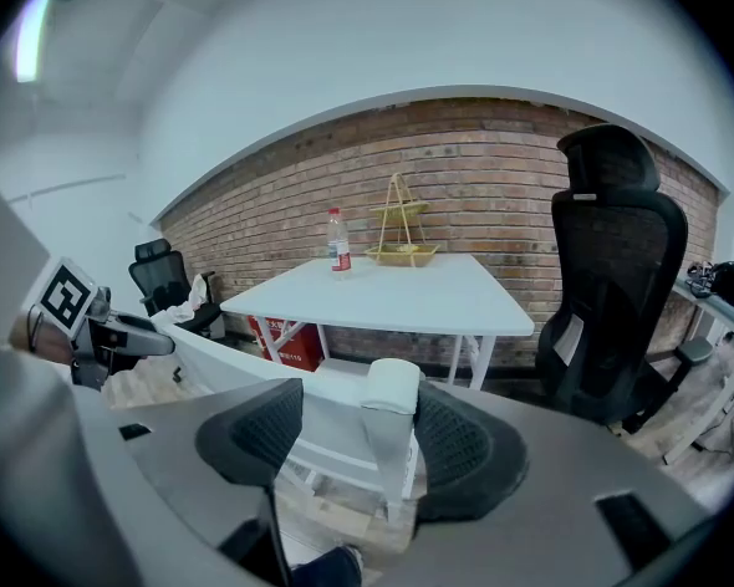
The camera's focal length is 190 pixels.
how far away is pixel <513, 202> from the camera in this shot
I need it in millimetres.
~643 millimetres.
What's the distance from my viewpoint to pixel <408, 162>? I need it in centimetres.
~70.9 centimetres.
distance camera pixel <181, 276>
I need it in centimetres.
~126.9 centimetres.
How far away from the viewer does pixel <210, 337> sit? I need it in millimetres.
~1445 millimetres.
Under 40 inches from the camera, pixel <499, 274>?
Yep.
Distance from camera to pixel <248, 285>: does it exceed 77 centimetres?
Yep.
